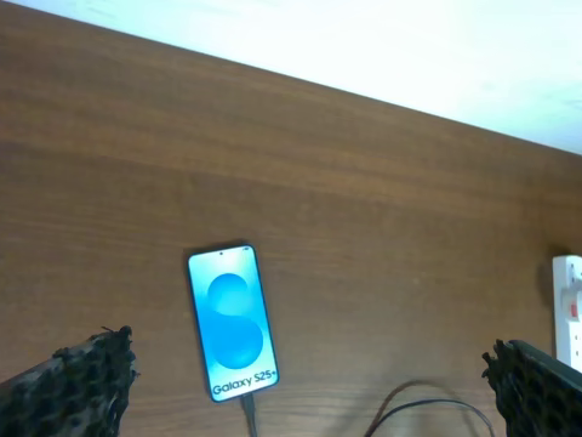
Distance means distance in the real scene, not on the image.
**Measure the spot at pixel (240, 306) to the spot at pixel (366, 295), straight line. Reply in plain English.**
My estimate is 6.4 inches.

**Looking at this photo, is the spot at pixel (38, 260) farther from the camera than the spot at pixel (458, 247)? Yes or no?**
No.

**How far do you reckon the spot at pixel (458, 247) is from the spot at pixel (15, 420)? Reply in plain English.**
My estimate is 22.4 inches.

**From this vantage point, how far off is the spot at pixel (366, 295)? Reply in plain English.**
It's about 19.6 inches away.

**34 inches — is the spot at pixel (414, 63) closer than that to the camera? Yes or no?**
Yes.

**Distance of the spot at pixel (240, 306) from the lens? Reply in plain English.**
About 17.3 inches.

